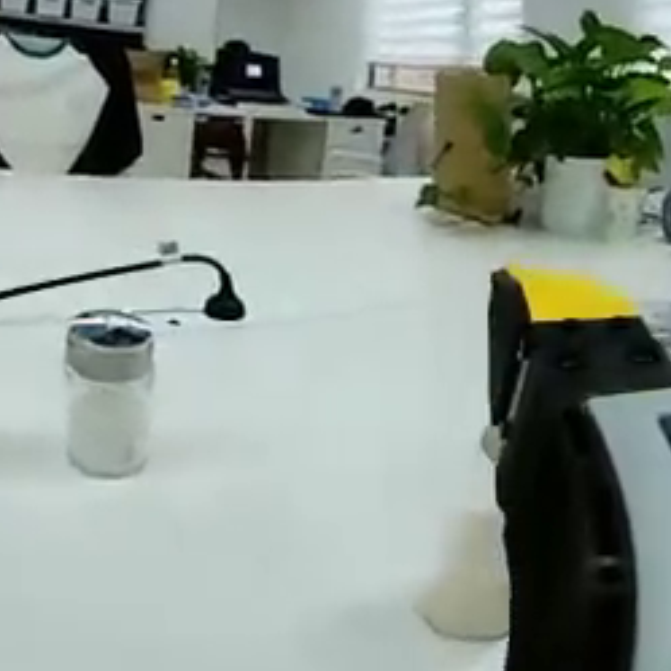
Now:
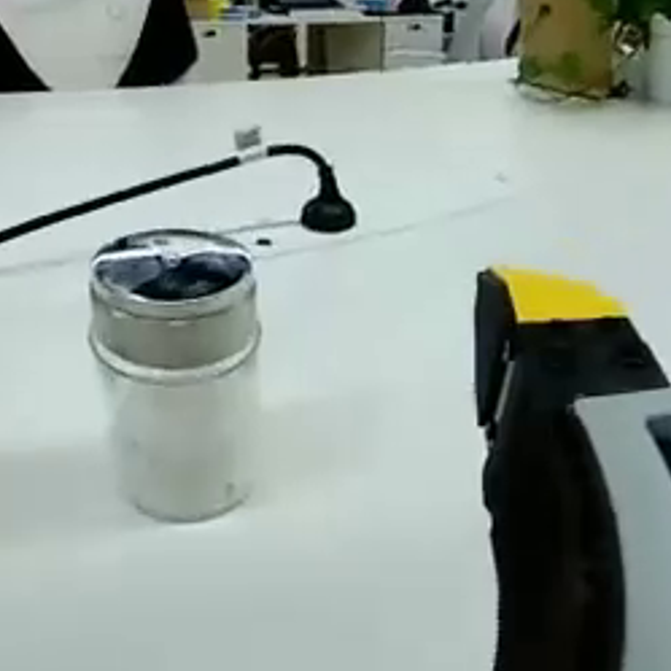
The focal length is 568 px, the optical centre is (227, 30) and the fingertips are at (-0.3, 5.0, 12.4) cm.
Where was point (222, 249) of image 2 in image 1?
[138, 324]
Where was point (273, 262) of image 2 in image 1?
[177, 337]
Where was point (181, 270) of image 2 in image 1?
[115, 332]
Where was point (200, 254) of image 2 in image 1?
[125, 325]
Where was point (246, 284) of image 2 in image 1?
[147, 343]
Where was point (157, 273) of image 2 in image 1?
[105, 334]
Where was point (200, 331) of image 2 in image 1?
[125, 363]
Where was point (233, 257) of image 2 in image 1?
[143, 330]
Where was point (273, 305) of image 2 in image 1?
[170, 365]
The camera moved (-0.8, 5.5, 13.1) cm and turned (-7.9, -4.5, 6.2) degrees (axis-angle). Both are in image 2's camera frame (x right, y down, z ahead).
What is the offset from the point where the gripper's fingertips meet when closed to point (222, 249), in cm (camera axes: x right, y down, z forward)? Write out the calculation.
In image 1: (138, 324)
Lens distortion: too large to triangulate
Estimated depth ~ 14.3 cm
Right of the camera ~ -0.1 cm
Down from the camera ~ 5.8 cm
Offset = (right, down, depth) - fingertips = (-0.1, 5.8, 14.3) - (-0.3, 5.0, 12.4) = (0.2, 0.8, 1.9) cm
Between the fingers? no
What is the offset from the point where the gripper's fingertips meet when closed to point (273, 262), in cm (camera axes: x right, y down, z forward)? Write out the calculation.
In image 1: (177, 337)
Lens distortion: too large to triangulate
Estimated depth ~ 30.6 cm
Right of the camera ~ 2.7 cm
Down from the camera ~ 13.3 cm
Offset = (right, down, depth) - fingertips = (2.7, 13.3, 30.6) - (-0.3, 5.0, 12.4) = (3.0, 8.3, 18.2) cm
Between the fingers? no
